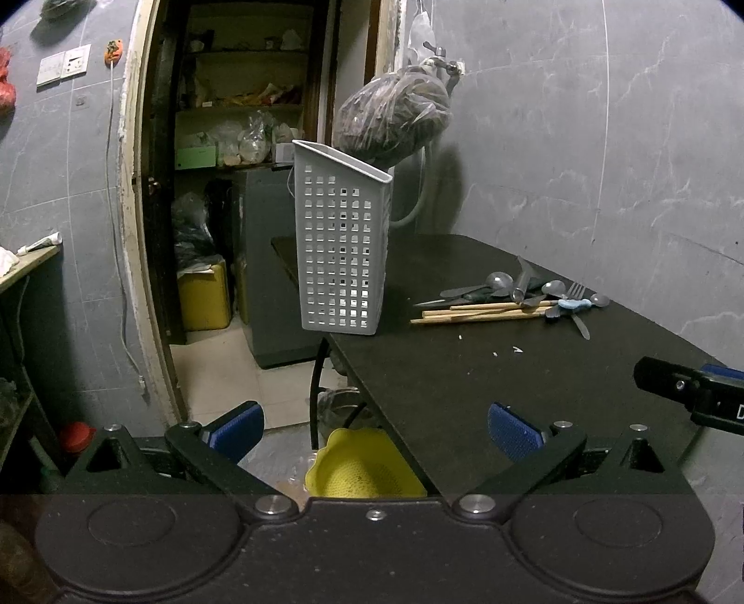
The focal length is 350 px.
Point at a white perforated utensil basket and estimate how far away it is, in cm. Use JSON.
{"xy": [342, 196], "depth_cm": 26.5}
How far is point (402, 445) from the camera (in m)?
0.20
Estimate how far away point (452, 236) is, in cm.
84.0
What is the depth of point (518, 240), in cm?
69.1
